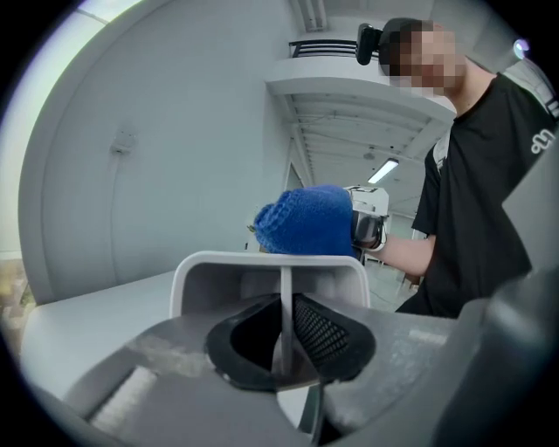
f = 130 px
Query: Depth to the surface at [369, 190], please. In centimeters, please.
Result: About 18.6 cm.
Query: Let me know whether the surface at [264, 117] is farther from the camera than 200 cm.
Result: No.
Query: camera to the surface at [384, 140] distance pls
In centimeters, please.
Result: About 149.5 cm.
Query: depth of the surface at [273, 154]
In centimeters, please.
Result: About 141.9 cm.
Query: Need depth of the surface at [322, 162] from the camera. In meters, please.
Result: About 2.793 m.
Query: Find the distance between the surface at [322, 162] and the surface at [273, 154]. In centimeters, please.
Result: About 182.0 cm.
